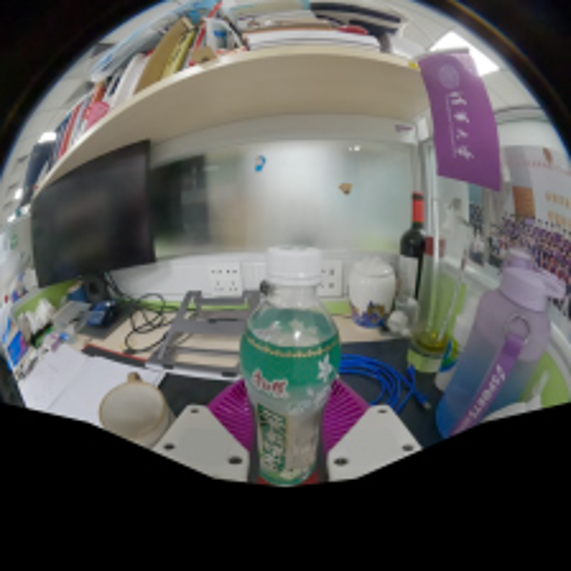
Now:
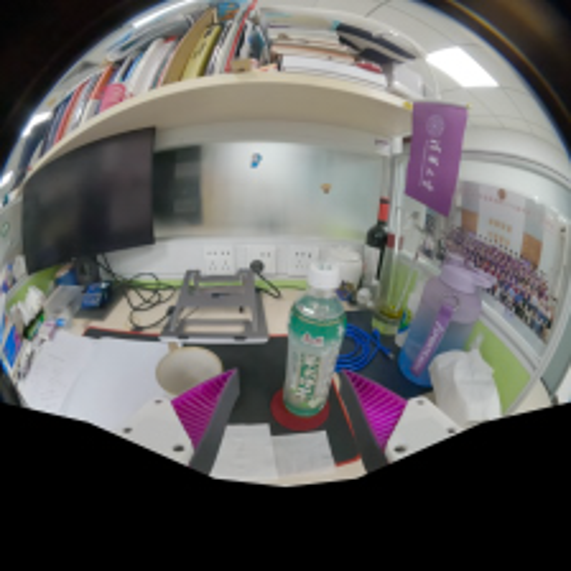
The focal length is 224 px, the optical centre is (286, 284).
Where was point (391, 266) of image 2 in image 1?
[431, 279]
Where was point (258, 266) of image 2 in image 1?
[265, 286]
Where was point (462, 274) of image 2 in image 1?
[532, 279]
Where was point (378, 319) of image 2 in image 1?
[415, 352]
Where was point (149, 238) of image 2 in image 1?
[149, 256]
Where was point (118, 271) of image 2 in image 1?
[127, 291]
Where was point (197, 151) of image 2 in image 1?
[200, 162]
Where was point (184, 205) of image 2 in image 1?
[191, 220]
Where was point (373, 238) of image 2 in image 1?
[408, 245]
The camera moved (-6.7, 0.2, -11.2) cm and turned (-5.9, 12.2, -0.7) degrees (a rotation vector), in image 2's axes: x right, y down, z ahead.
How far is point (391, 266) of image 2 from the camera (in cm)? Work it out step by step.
Same point in image 1: (431, 279)
Lens distortion: too large to triangulate
Depth by eye ≈ 45.4 cm
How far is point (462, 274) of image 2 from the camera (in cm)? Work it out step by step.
Same point in image 1: (532, 279)
Lens distortion: too large to triangulate
Depth by eye ≈ 23.9 cm
